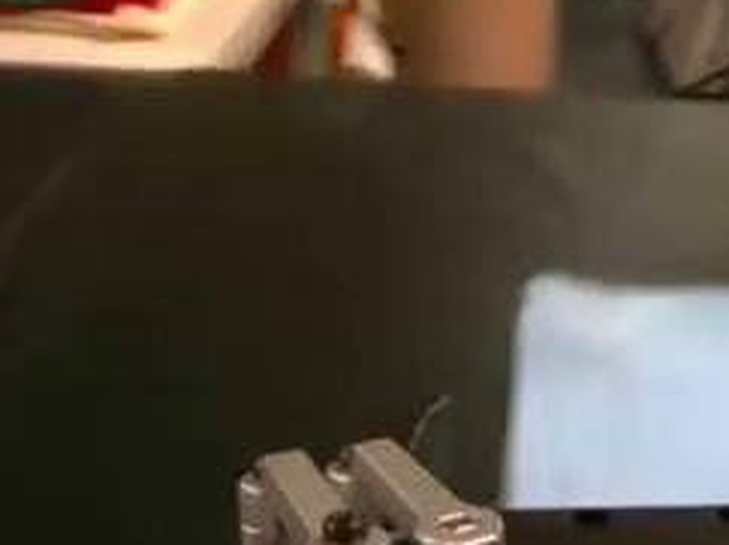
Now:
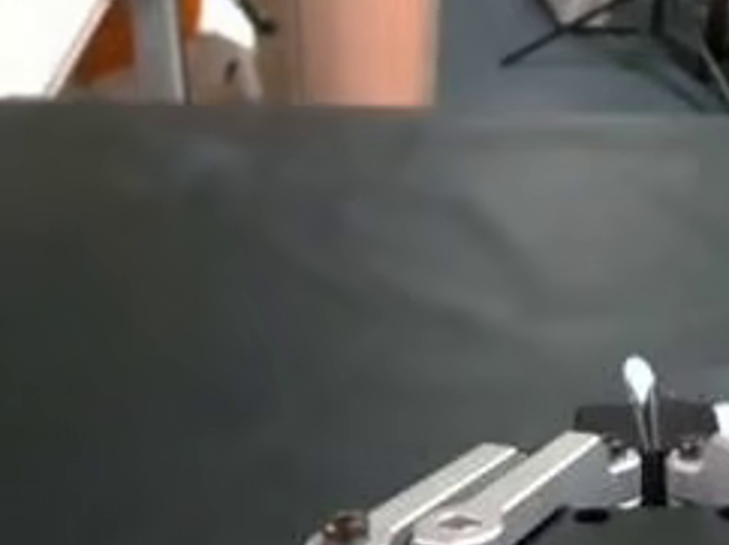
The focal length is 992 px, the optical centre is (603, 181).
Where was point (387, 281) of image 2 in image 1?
[468, 194]
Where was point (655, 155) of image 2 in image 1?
[693, 128]
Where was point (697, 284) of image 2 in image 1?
[708, 211]
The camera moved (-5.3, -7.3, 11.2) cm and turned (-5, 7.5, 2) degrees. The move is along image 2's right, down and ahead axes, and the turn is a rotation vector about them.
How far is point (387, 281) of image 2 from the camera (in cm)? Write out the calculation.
In image 1: (468, 194)
Lens distortion: small
Without the rotation = (468, 194) rotated by (5, -7.5, -2) degrees = (331, 114)
Disparity in y = 114 − 281 = -167 px
Pixels from centre = 114 − 181 = -67 px
Depth = (focal length × move down − pixels from centre × move ahead) / disparity = (992 × (-7.3) − (-67) × 11.2) / (-167) = (-7241.6 − (-750.4)) / (-167) = -6491.2 / (-167) = 38.9 cm
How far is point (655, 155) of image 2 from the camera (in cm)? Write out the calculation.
In image 1: (693, 128)
Lens distortion: small
Without the rotation = (693, 128) rotated by (5, -7.5, -2) degrees = (560, 40)
Disparity in y = 40 − 155 = -115 px
Pixels from centre = 40 − 181 = -141 px
Depth = (focal length × move down − pixels from centre × move ahead) / disparity = (992 × (-7.3) − (-141) × 11.2) / (-115) = (-7241.6 − (-1579.2)) / (-115) = -5662.4 / (-115) = 49.2 cm
